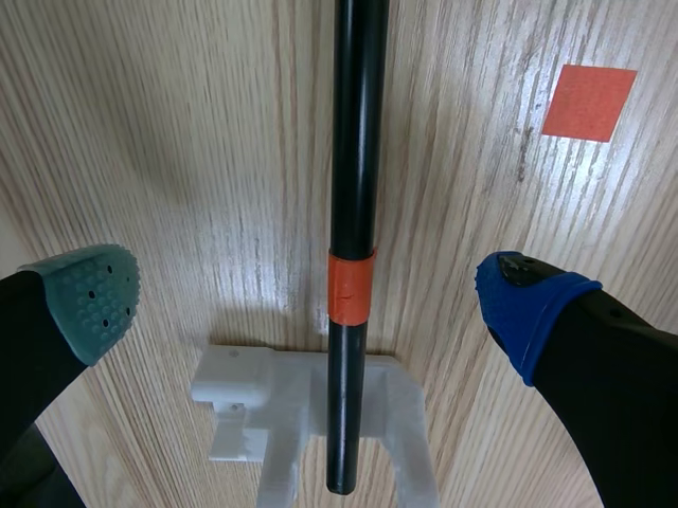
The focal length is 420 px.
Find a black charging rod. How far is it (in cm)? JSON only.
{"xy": [355, 159], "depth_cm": 9.7}
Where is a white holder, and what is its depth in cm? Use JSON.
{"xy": [238, 386], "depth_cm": 14.2}
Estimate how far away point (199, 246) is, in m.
0.139
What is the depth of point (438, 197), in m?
0.127
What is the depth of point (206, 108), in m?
0.114
